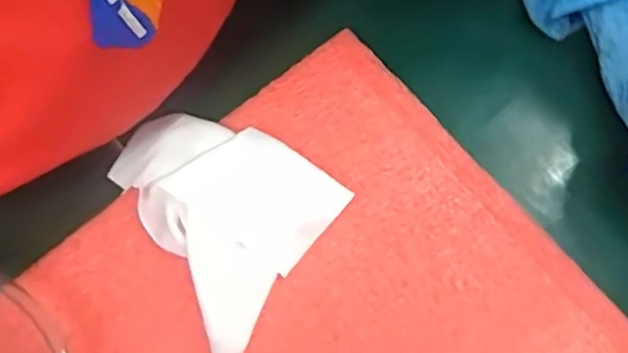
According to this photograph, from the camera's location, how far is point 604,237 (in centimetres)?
28.8

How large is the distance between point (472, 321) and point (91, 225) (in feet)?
0.511

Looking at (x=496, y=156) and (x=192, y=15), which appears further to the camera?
(x=496, y=156)

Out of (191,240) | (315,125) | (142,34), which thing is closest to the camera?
(142,34)

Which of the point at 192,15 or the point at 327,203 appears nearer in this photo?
the point at 192,15

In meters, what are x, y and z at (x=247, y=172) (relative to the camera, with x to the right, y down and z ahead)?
(-0.026, -0.002, 0.273)

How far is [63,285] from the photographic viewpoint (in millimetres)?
277

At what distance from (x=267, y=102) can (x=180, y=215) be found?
0.062m

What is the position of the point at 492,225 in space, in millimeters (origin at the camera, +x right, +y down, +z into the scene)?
(72, 20, 274)

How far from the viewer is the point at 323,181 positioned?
275mm

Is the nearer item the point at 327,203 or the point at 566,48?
the point at 327,203

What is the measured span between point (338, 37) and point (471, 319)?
0.132 metres

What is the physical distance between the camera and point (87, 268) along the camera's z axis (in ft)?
0.913

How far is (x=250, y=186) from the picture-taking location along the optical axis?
10.72 inches

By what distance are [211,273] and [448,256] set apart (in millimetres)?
92

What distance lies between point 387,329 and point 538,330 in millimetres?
58

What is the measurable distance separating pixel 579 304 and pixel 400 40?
14.5 cm

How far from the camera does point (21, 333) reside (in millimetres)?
273

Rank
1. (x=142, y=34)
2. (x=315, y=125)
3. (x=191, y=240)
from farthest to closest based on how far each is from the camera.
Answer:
(x=315, y=125)
(x=191, y=240)
(x=142, y=34)

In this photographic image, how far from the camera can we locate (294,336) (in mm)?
266

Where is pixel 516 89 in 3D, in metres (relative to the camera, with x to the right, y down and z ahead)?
(0.093, -0.040, 0.307)

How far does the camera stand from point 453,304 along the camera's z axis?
26.5 cm

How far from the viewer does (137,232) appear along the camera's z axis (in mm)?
281
